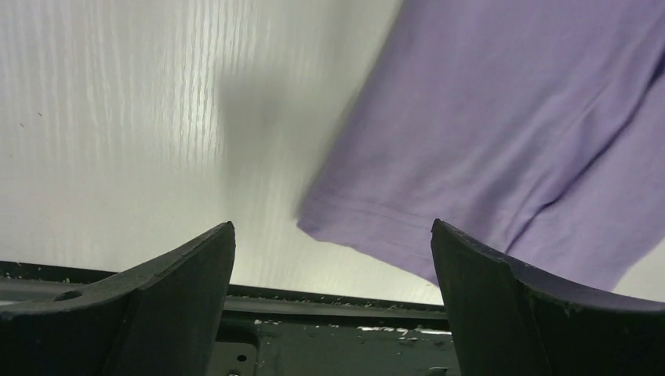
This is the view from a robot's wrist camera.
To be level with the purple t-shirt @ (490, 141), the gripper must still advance 0.062 m.
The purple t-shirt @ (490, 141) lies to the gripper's right.
